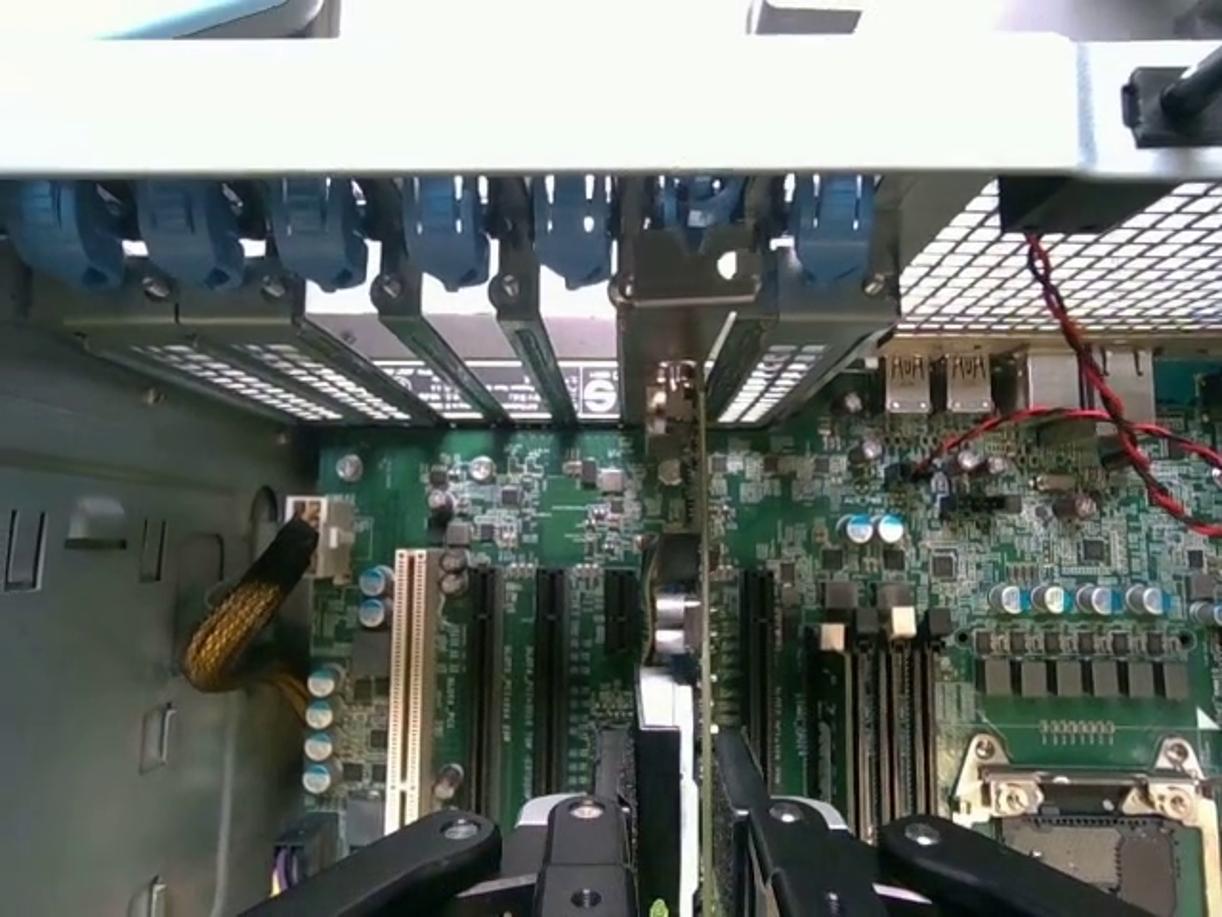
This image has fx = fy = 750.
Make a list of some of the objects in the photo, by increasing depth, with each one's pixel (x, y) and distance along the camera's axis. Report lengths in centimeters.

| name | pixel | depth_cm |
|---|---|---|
| blue plastic clip | [571, 213] | 11.2 |
| blue plastic clip | [831, 220] | 11.3 |
| blue plastic clip | [189, 228] | 11.4 |
| blue plastic clip | [316, 222] | 11.4 |
| blue plastic clip | [65, 230] | 11.4 |
| blue plastic clip | [443, 234] | 11.5 |
| cylindrical capacitor | [321, 778] | 21.7 |
| cylindrical capacitor | [319, 746] | 21.8 |
| cylindrical capacitor | [321, 713] | 22.0 |
| cylindrical capacitor | [1051, 598] | 22.0 |
| cylindrical capacitor | [1095, 600] | 22.1 |
| cylindrical capacitor | [1140, 600] | 22.1 |
| cylindrical capacitor | [325, 681] | 22.2 |
| cylindrical capacitor | [1003, 598] | 22.3 |
| RAM slot | [757, 589] | 22.4 |
| cylindrical capacitor | [858, 530] | 22.4 |
| cylindrical capacitor | [371, 612] | 22.4 |
| RAM slot | [485, 661] | 22.5 |
| RAM slot | [550, 671] | 22.5 |
| cylindrical capacitor | [375, 581] | 22.6 |

